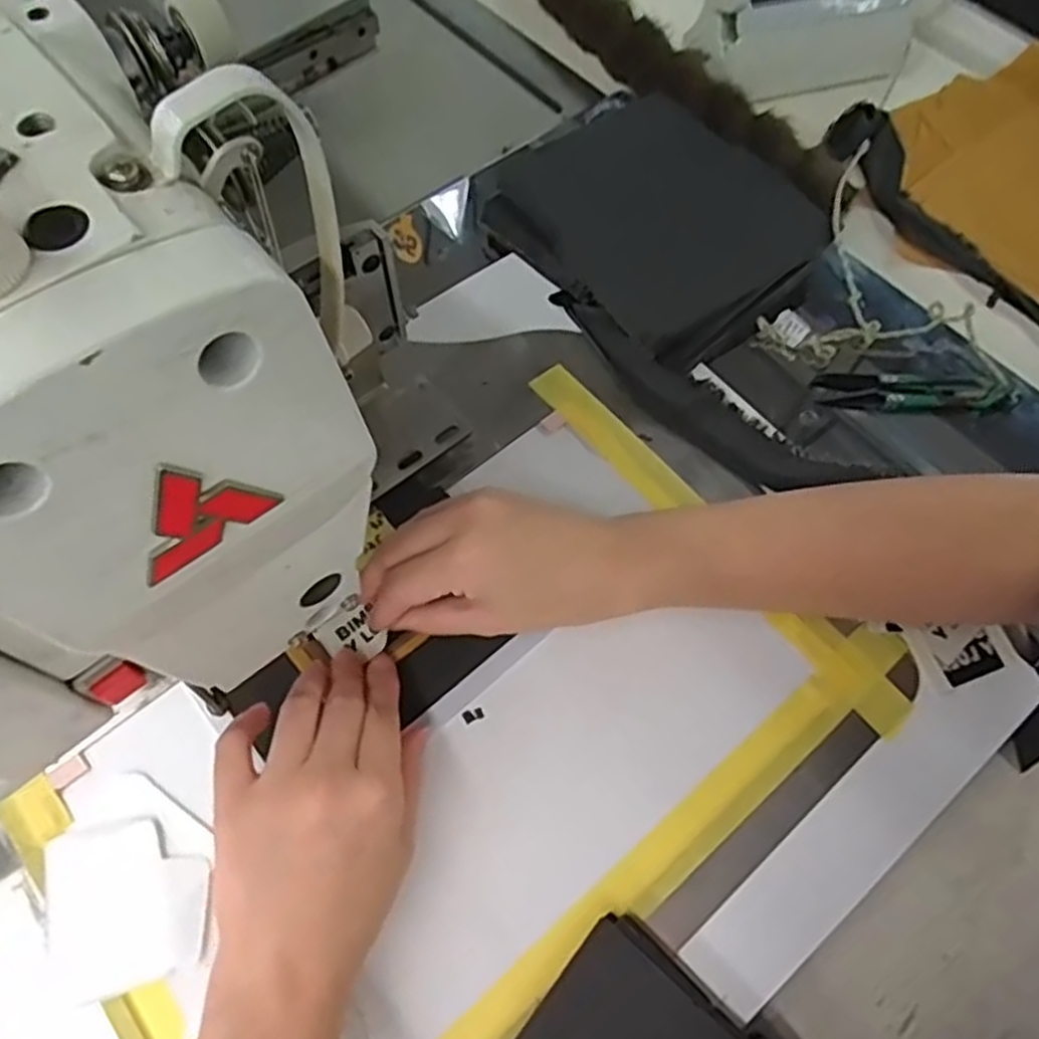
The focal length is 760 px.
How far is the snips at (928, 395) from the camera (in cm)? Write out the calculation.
Opposite edges: (813, 391), (1020, 397)
Actual size ~ 12.4 cm
Size in the image = sqrt((1020 - 813)**2 + (397 - 391)**2) = 207 px
Distance = focal length * actual size / size in the image = 760 * 12.4 / 207 = 45.5 cm
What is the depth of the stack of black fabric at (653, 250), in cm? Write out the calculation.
Opposite edges: (545, 142), (781, 311)
Actual size ~ 18.2 cm
Size in the image = sqrt((781 - 545)**2 + (311 - 142)**2) = 290 px
Distance = focal length * actual size / size in the image = 760 * 18.2 / 290 = 47.7 cm
